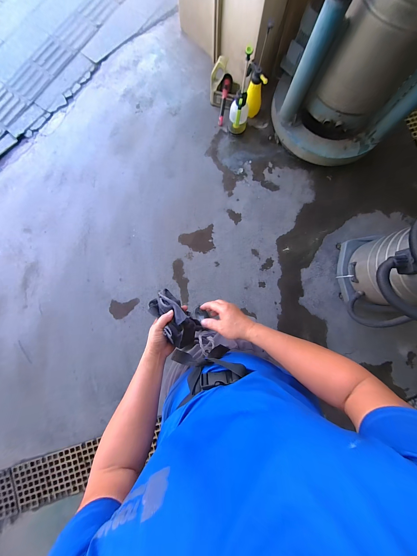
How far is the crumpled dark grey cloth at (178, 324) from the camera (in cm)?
53.6
